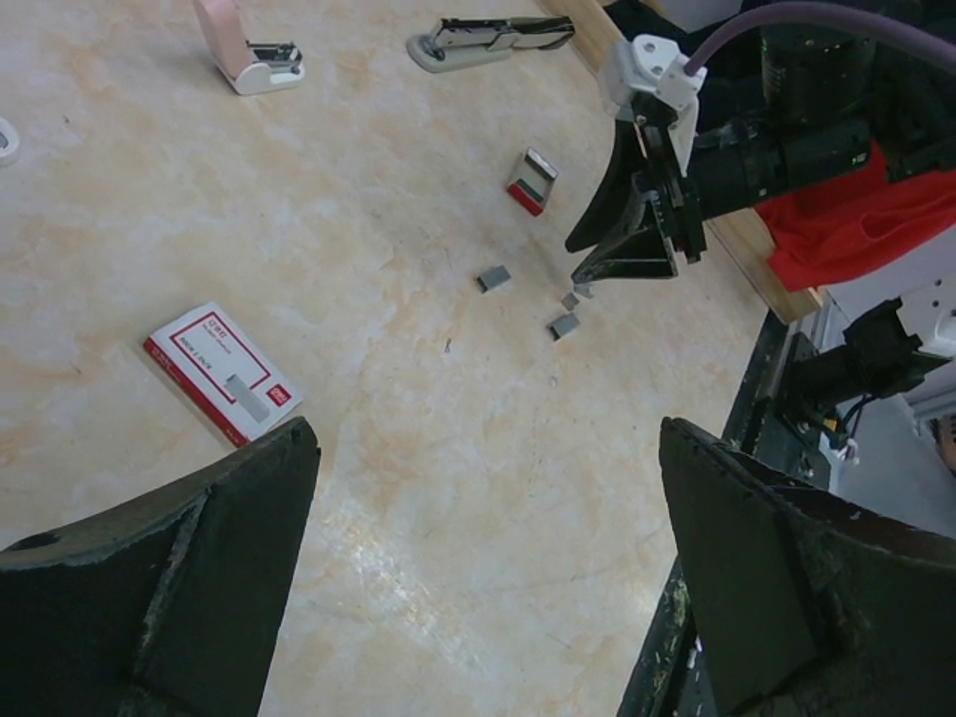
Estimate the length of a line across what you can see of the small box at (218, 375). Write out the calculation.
Actual size ≈ 3.9 cm
Opposite edges: (193, 399), (251, 344)
Size in pixels = √((251 − 193)² + (399 − 344)²) = 80 px
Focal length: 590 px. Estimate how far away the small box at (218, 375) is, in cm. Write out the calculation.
Depth = focal length × actual size / size in pixels = 590 × 3.9 / 80 = 28.8 cm
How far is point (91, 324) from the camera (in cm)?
26.4
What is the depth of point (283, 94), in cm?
39.8
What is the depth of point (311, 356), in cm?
32.7
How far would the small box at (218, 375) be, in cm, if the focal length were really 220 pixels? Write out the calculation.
Depth = focal length × actual size / size in pixels = 220 × 3.9 / 80 = 10.7 cm
